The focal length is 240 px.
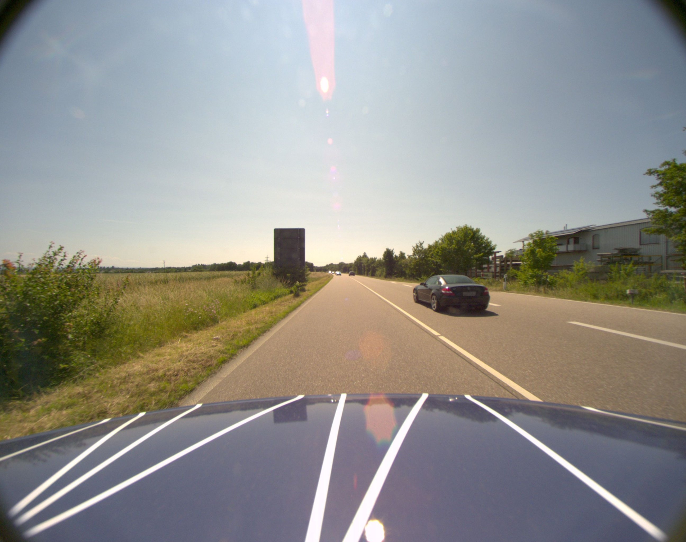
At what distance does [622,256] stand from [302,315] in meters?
43.1

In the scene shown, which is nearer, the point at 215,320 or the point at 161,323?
the point at 161,323

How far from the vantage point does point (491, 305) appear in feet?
18.2

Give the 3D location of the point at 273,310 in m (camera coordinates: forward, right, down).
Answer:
(10.65, -3.13, 1.62)

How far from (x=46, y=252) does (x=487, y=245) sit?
124 ft

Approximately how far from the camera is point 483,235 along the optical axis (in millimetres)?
33658

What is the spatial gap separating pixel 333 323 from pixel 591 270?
29105mm

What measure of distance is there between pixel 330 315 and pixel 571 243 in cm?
5434

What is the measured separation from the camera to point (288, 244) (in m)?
21.3

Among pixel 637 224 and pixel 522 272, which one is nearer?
pixel 522 272

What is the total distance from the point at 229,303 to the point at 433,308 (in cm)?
850

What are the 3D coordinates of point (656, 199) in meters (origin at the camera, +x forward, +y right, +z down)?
(10.84, 14.05, -3.32)

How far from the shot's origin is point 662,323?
6493mm

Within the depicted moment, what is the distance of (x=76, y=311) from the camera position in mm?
4286

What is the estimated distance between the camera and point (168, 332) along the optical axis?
6.18m

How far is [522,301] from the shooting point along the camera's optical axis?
5487 millimetres

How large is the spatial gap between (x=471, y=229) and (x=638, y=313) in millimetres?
25399

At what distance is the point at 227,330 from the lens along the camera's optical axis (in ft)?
24.5

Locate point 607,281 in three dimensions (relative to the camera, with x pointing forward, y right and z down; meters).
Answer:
(18.42, 20.14, 0.63)

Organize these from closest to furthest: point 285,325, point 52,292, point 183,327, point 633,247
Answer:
point 52,292 → point 183,327 → point 285,325 → point 633,247

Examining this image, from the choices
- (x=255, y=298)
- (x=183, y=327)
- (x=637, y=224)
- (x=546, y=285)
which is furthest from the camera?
(x=637, y=224)

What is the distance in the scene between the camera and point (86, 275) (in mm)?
4340
